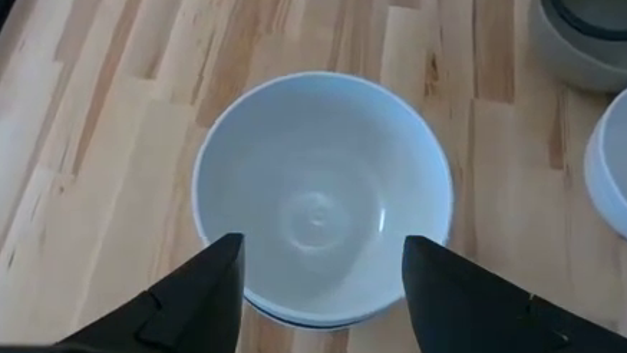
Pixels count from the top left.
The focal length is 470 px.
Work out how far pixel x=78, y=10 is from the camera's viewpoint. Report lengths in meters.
0.496m
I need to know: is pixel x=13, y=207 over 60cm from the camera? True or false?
false
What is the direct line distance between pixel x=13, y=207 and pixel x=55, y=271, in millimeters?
78mm
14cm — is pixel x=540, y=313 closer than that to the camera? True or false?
true
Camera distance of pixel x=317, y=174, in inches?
13.3in
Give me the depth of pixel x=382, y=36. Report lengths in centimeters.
49.2cm
